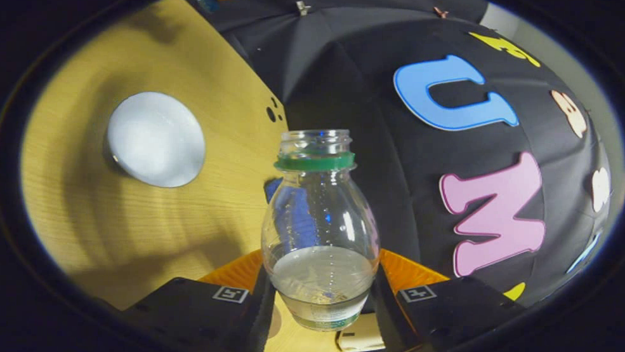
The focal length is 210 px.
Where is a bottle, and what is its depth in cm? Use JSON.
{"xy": [319, 230], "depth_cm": 8.9}
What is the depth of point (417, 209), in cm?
44.5
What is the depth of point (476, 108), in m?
0.40
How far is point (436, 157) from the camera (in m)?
0.44
